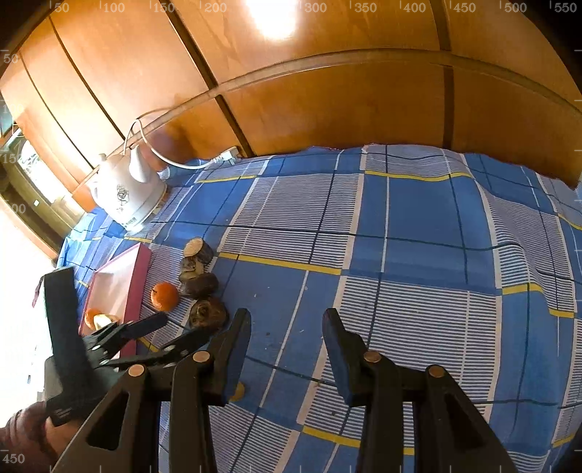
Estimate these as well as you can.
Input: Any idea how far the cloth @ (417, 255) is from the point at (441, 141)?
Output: approx. 236mm
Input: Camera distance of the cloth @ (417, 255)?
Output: approx. 203mm
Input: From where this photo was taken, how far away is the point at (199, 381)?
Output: approx. 63mm
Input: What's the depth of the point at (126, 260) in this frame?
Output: approx. 356mm
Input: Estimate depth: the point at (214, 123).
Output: approx. 386mm
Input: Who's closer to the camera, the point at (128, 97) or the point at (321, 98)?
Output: the point at (321, 98)
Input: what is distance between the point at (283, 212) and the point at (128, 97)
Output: approx. 503mm
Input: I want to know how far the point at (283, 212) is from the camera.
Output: approx. 300mm
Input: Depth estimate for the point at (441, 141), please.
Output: approx. 272mm
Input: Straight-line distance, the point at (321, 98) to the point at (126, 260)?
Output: approx. 456mm
